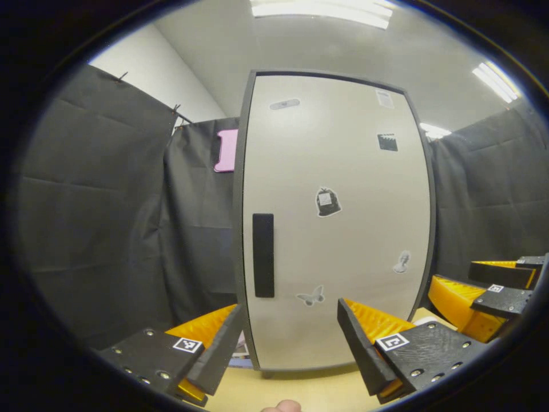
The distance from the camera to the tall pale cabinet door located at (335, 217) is 32.3cm.
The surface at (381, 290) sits 31.2cm from the camera.
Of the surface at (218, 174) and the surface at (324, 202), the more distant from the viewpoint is the surface at (218, 174).
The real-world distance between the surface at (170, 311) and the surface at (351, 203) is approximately 101.3cm.
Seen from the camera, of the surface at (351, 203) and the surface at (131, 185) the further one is the surface at (131, 185).
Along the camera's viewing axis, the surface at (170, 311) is 69.5cm out.
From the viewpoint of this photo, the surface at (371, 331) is 8.1cm away.
